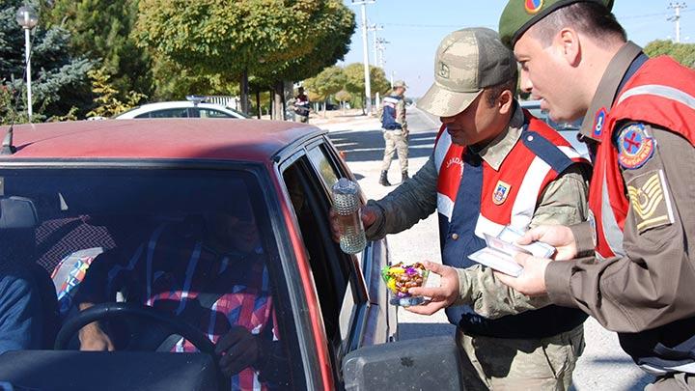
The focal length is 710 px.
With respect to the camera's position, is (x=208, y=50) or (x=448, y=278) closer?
(x=448, y=278)

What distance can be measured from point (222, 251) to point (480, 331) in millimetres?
972

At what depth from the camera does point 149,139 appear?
215cm

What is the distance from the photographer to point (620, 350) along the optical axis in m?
4.78

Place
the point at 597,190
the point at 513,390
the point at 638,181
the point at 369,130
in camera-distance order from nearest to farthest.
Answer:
the point at 638,181 < the point at 597,190 < the point at 513,390 < the point at 369,130

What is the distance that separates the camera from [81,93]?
53.0 feet

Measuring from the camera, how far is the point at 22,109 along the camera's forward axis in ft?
37.3

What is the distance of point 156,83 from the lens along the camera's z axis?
70.3ft

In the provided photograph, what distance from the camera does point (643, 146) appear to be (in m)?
1.39

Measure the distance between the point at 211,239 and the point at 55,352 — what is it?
1.59 feet

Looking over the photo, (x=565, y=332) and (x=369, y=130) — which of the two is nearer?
(x=565, y=332)

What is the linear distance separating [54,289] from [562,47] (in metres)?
1.52

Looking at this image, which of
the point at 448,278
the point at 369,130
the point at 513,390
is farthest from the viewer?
the point at 369,130

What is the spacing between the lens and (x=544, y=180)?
2172 mm

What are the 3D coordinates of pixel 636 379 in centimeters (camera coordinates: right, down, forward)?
(174, 111, 427)

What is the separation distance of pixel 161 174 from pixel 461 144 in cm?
98

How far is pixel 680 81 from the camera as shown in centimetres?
148

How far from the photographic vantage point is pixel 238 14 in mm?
13828

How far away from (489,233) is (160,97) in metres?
21.2

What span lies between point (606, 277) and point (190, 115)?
12.2 m

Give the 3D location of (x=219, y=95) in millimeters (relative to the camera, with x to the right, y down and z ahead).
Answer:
(-5747, -4511, 31812)

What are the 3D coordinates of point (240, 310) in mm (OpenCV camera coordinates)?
(-273, 294, 1810)

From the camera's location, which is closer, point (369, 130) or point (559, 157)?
point (559, 157)
